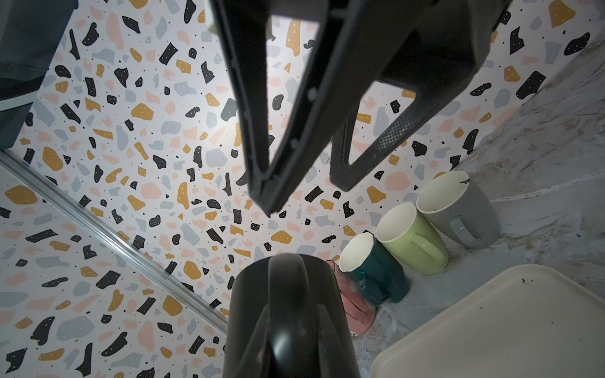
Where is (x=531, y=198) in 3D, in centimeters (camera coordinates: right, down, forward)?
(34.8, 0.0, 31.7)

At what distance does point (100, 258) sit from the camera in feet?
2.066

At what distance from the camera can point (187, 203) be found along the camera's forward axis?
64.1cm

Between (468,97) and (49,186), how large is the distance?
117.9 centimetres

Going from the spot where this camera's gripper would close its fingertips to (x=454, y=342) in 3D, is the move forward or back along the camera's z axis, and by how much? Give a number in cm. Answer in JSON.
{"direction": "forward", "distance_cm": 17.7}

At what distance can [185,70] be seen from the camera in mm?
548

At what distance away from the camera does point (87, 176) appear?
63.8 centimetres

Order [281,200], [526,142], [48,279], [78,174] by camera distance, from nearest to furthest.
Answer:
[281,200] → [526,142] → [48,279] → [78,174]

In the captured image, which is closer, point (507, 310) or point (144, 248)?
point (507, 310)

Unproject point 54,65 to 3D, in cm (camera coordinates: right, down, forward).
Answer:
(-65.5, -33.7, 57.0)

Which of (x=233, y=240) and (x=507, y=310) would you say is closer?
(x=507, y=310)

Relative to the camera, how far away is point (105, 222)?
676mm

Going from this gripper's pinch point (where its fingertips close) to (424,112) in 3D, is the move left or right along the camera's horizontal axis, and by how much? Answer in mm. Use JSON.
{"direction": "right", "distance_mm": 59}

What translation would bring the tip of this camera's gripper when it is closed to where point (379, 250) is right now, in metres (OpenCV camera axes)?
(0.139, 0.032, 0.268)

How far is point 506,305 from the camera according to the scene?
25.4 cm

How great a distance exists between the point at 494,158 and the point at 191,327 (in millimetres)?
900

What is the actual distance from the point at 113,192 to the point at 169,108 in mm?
310

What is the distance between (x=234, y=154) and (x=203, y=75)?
0.657ft

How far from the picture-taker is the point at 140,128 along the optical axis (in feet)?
1.944

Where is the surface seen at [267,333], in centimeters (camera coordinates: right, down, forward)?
(-1.0, 3.9, 6.6)

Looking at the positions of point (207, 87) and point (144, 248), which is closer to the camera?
point (207, 87)

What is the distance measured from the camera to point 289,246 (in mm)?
652

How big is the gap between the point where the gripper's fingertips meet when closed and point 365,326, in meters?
0.364

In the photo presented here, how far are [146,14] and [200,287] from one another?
73.8 cm

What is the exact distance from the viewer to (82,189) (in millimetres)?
651

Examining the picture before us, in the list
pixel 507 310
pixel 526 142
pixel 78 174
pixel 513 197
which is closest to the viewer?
pixel 507 310

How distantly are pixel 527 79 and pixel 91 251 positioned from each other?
1203mm
